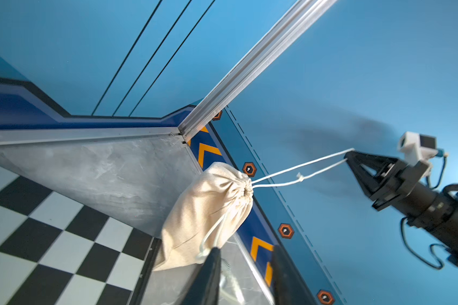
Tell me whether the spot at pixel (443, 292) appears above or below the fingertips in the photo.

Below

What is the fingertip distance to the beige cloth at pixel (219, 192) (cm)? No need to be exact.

About 19 centimeters

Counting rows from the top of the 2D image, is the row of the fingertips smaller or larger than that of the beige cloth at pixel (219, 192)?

Larger

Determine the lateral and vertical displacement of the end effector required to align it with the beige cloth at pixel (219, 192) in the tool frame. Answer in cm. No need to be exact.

Left: 4 centimeters, then down: 9 centimeters

